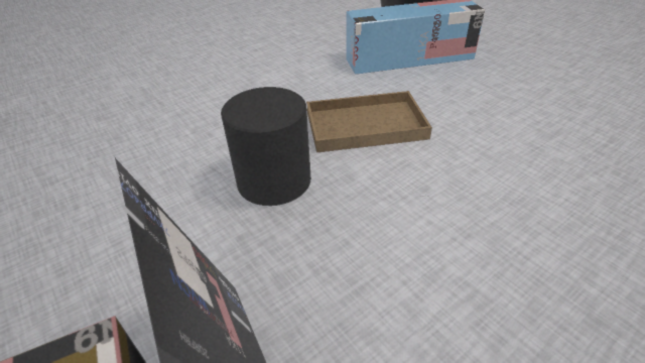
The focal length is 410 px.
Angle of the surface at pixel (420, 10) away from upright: 90 degrees
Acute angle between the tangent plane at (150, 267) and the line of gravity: 15 degrees
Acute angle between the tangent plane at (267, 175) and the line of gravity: 0 degrees
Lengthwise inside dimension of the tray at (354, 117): 8.6 cm
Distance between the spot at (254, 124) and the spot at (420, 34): 23.4 cm
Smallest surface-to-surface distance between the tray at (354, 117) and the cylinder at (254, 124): 1.7 cm
